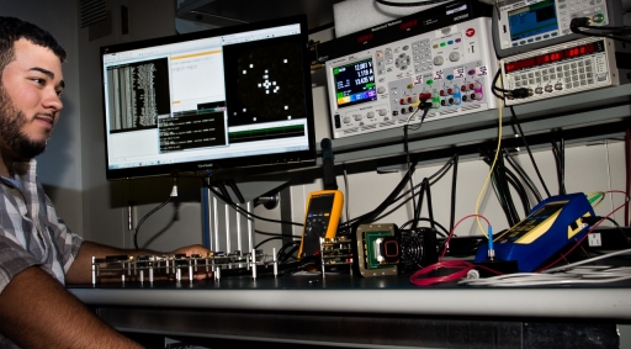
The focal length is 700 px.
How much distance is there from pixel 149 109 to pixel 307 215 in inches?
25.5

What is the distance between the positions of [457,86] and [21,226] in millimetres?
984

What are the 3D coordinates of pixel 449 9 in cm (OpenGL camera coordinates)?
(29, 36, -151)

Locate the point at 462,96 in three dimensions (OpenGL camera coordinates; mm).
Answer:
(313, 166, -1487)

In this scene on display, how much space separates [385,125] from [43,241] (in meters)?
0.84

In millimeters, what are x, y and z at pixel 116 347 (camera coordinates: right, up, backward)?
(-313, -271, -1090)

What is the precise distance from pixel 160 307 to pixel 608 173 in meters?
0.96

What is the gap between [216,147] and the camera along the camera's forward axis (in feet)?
6.29

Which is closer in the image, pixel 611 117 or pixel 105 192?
pixel 611 117

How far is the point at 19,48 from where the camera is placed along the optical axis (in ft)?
5.10

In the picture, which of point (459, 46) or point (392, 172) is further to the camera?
point (392, 172)

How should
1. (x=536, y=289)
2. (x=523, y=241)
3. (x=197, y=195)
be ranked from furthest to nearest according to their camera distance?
(x=197, y=195) → (x=523, y=241) → (x=536, y=289)

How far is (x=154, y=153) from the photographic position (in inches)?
78.8

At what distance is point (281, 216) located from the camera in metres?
2.06

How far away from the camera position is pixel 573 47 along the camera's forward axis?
52.5 inches

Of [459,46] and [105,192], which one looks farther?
[105,192]

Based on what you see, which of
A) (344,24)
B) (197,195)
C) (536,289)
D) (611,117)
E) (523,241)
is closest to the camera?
(536,289)

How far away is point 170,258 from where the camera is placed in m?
1.50

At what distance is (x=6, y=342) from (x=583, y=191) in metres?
1.20

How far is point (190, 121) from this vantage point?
194 cm

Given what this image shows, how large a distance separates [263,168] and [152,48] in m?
0.47

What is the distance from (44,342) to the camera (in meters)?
1.08

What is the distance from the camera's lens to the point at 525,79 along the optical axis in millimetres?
1396
